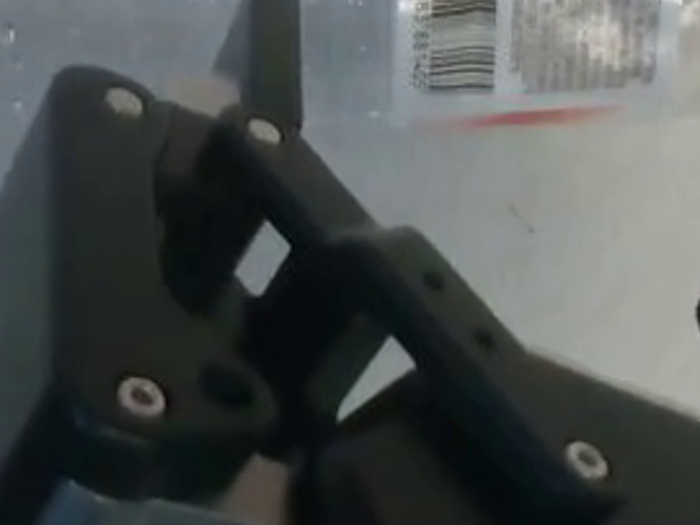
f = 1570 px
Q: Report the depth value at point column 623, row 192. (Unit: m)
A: 0.366
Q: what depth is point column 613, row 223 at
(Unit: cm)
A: 37.2
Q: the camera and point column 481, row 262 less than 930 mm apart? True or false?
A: true
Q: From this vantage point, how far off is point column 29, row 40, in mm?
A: 267
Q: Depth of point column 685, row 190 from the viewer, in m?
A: 0.366
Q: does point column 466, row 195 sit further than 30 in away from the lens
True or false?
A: false
